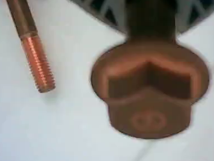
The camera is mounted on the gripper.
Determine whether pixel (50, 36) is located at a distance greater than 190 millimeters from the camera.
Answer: yep
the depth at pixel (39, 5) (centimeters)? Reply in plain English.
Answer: The camera sees pixel (39, 5) at a depth of 25.9 centimeters.
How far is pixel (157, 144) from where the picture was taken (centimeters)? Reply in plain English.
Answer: The camera is separated from pixel (157, 144) by 28.5 centimeters.
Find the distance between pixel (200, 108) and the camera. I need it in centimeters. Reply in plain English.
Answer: Seen from the camera, pixel (200, 108) lies at a depth of 29.2 centimeters.
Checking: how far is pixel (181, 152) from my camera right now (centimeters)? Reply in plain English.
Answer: The z-distance from the camera to pixel (181, 152) is 29.0 centimeters.
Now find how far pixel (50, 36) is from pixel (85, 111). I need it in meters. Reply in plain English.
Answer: distance from pixel (85, 111) to pixel (50, 36) is roughly 0.088 meters
